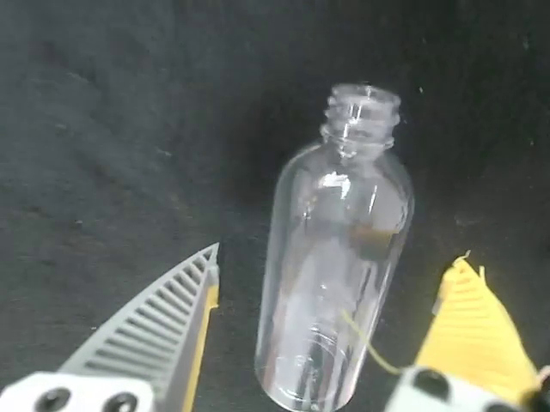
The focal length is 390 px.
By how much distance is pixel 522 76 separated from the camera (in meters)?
0.12

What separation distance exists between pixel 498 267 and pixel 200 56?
141mm

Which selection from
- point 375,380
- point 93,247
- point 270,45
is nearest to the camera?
point 270,45

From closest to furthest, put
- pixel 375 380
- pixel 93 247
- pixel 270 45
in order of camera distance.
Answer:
pixel 270 45, pixel 93 247, pixel 375 380

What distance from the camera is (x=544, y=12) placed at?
115 millimetres

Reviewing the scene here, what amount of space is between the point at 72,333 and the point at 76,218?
5.7cm

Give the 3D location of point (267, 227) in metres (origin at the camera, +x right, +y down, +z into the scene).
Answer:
(0.001, 0.010, 0.145)

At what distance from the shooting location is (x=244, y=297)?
16.0 cm

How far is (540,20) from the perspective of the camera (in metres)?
0.12

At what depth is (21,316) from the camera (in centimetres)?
15.7

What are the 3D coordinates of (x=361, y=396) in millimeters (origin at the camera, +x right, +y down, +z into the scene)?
(47, 96, 193)

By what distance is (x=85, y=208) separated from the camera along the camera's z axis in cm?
13.6

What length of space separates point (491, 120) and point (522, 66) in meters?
0.02

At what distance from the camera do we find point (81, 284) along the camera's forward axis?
0.497 feet

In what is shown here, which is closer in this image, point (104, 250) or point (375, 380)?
point (104, 250)

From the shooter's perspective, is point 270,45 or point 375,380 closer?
point 270,45

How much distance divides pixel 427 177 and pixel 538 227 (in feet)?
0.17

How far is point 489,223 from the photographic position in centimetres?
15.0

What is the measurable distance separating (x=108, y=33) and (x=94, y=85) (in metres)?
0.02

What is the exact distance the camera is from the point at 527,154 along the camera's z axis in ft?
0.45

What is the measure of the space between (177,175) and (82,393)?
0.08m

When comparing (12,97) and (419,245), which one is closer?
(12,97)

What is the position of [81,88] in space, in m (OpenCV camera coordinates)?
(-0.054, -0.033, 0.117)
